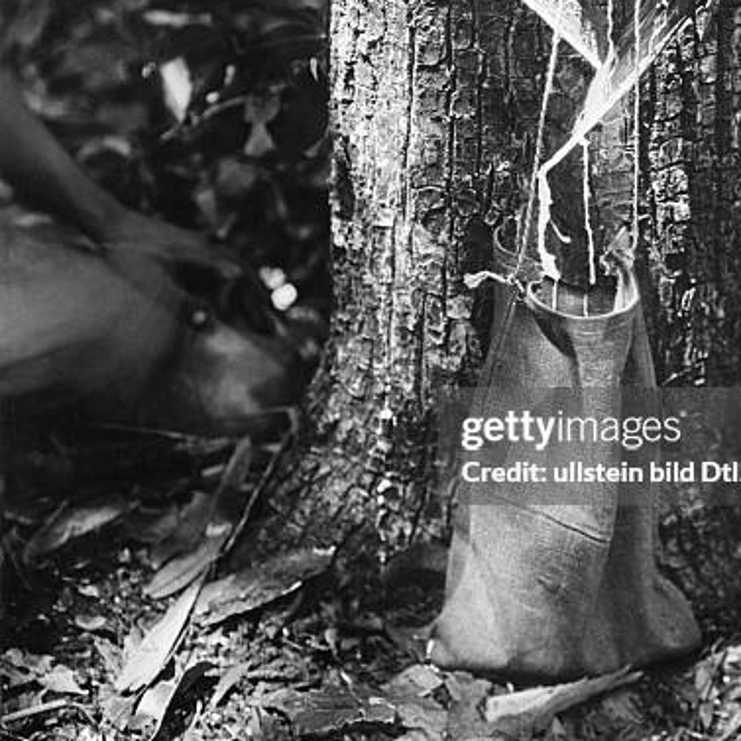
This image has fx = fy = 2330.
the fallen dry leaf located at (547, 700) camera distance (feet): 7
sensor-to-burlap sack located at (572, 545) distance (feet): 7
point (380, 240) depth (from camera) (feet): 7
point (547, 673) range from camera (feet): 7
point (120, 59) range from camera (feet): 9
